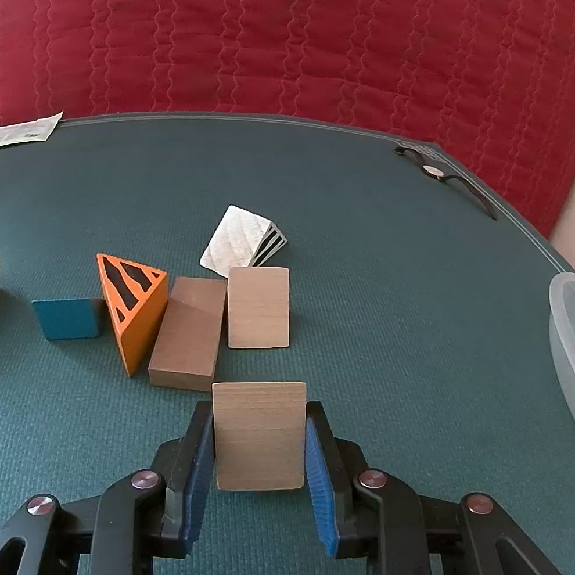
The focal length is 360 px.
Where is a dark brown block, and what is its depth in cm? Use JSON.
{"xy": [187, 333], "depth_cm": 15.3}
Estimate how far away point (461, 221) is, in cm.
31.5
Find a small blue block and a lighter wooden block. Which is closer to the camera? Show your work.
Small blue block: at (68, 317), depth: about 14.7 cm
Lighter wooden block: at (259, 306), depth: about 16.9 cm
Compare the depths: 14.7 < 16.9
Closer to the camera: small blue block
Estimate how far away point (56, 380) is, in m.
0.14
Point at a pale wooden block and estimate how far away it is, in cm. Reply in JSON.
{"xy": [259, 435], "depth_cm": 10.8}
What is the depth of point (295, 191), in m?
0.30
